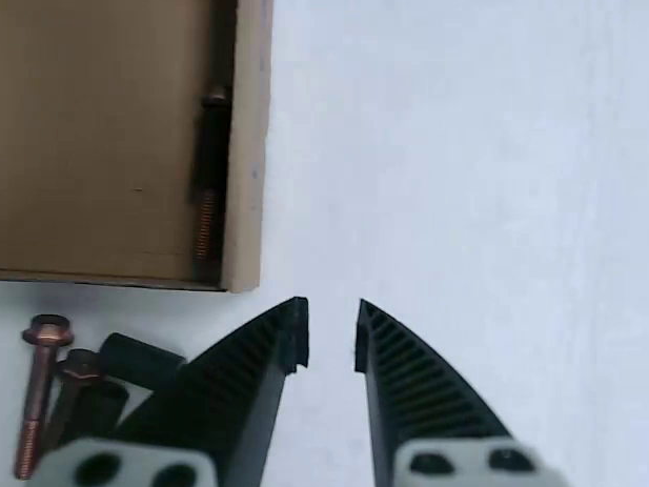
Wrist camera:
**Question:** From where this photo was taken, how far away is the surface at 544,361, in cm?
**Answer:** 21.2 cm

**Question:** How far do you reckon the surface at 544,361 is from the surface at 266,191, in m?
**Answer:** 0.147 m

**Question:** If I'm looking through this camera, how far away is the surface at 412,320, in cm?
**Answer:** 21.4 cm

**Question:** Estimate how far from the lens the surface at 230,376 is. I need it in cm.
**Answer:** 10.1 cm

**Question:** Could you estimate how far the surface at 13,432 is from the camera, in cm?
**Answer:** 21.9 cm

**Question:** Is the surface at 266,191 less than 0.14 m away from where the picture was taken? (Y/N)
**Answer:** N

